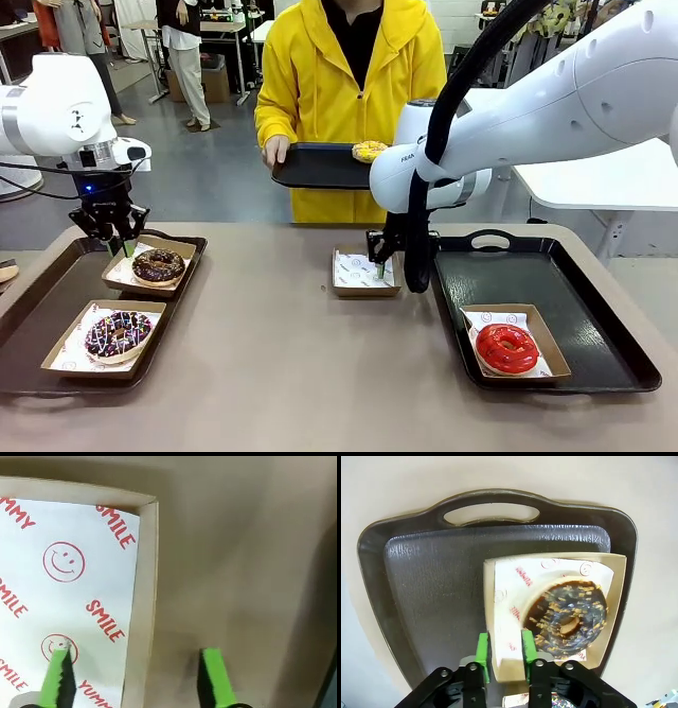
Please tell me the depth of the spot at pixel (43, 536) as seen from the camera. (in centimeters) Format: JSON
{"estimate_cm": 13.8}
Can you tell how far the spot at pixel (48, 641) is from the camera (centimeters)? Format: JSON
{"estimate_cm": 15.8}
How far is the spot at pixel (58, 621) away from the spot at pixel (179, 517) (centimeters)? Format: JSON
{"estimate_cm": 6.9}
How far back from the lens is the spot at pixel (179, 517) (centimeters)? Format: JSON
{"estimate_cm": 14.1}
